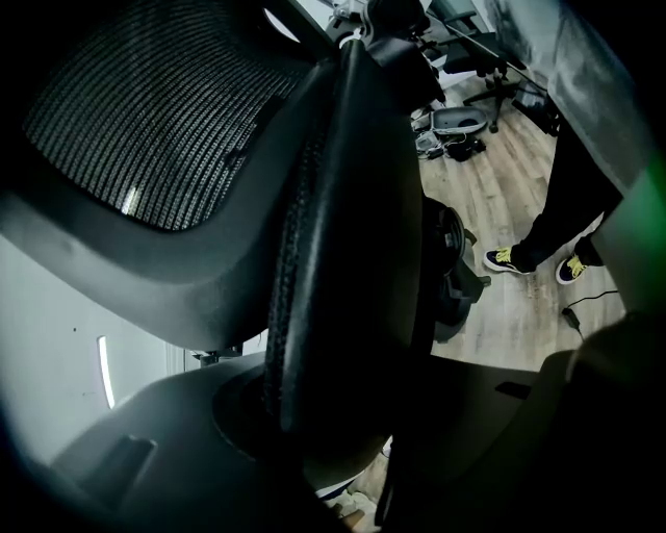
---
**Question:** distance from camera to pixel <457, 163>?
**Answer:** 0.830 m

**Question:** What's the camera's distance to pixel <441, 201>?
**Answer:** 0.916 m

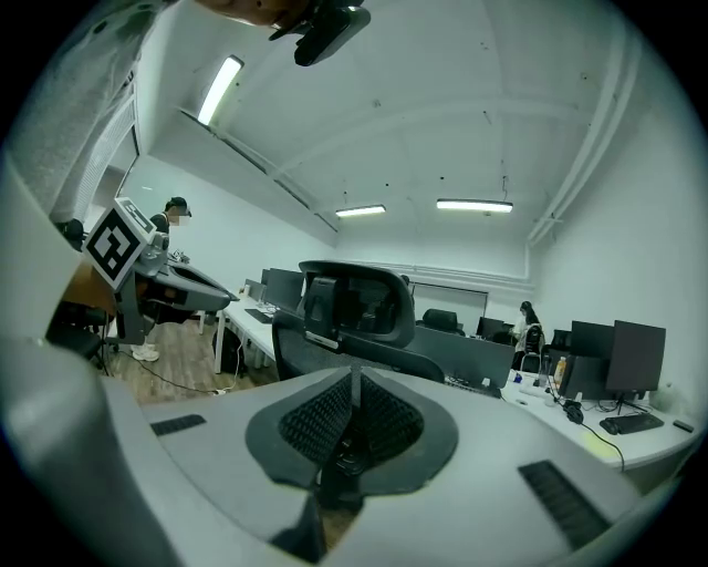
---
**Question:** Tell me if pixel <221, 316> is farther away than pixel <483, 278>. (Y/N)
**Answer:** N

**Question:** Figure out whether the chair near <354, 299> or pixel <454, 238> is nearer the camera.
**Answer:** the chair near <354, 299>

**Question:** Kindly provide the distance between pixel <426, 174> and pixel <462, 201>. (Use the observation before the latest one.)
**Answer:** 0.400 m

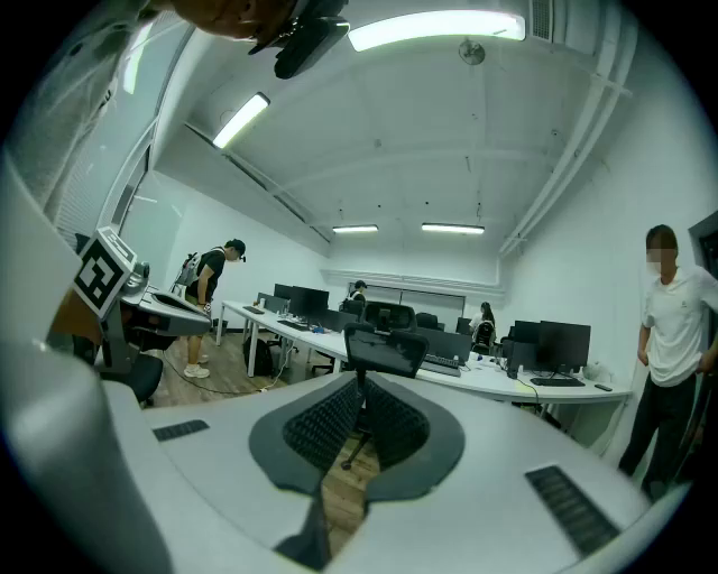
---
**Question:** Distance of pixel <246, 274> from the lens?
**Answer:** 3.399 m

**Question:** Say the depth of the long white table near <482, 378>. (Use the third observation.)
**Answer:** 0.952 m

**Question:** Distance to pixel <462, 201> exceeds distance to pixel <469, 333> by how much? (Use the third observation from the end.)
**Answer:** 0.132 m

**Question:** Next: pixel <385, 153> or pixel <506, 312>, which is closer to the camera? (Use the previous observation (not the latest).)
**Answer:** pixel <385, 153>

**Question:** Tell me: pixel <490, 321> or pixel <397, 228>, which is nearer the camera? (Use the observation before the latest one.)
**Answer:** pixel <490, 321>

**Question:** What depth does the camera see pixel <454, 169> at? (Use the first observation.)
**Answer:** 0.848 m

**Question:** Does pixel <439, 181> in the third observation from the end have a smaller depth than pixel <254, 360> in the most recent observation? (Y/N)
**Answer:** Y

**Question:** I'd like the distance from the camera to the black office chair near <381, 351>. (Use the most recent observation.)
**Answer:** 0.984 m

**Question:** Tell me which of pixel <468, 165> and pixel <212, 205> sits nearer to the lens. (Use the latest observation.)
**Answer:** pixel <468, 165>

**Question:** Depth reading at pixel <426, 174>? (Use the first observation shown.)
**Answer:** 1.030 m

